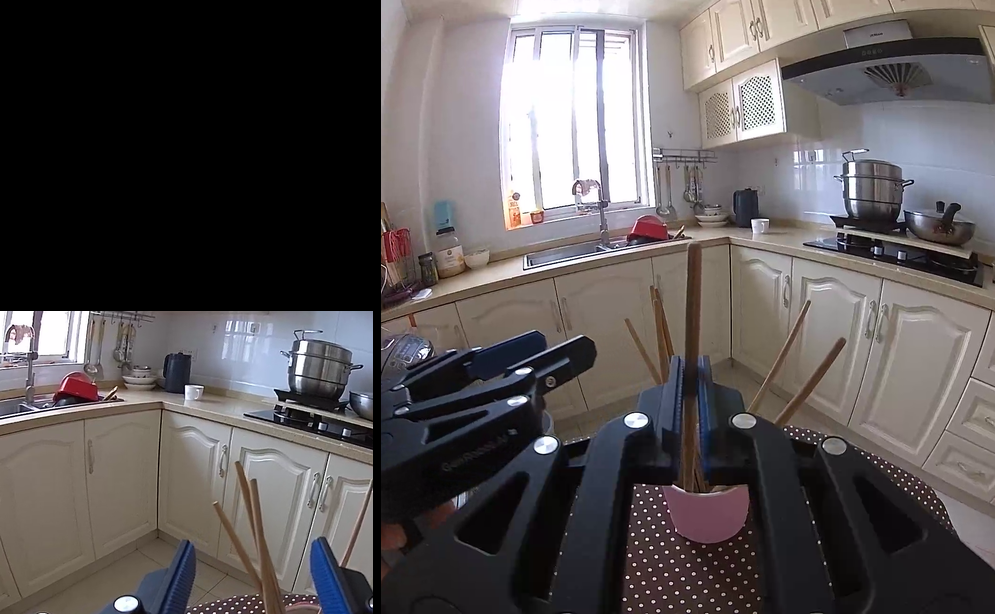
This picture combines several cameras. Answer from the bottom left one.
What's the depth of point [361, 539] in this frame?
[A] 4.8 ft [B] 12.2 ft [C] 3.0 ft [D] 7.7 ft
Answer: C
Less than 4 ft from the camera: is that where point [162, 350] is?
[A] Yes [B] No
Answer: B
Measure the straight-line distance from point [149, 337] to point [19, 459].
[A] 2.2 ft [B] 4.3 ft [C] 1.1 ft
Answer: B
How much more remote from the camera is point [335, 340] than point [19, 459]?
[A] 3.9 ft [B] 1.4 ft [C] 2.3 ft [D] 6.4 ft
Answer: B
Compute the depth of point [189, 492] in camera coordinates.
[A] 11.4 ft [B] 7.4 ft [C] 17.8 ft [D] 4.7 ft
Answer: D
Give the depth of point [149, 337] relative to the camera.
[A] 26.7 ft [B] 12.9 ft [C] 6.3 ft
Answer: C
Give the depth of point [93, 399] relative to the camera.
[A] 1.4 ft [B] 7.5 ft [C] 2.5 ft [D] 4.3 ft
Answer: D
Roughly how far is point [93, 399] from point [189, 492] in the actual scene?
[A] 5.5 ft [B] 2.1 ft [C] 3.4 ft
Answer: B
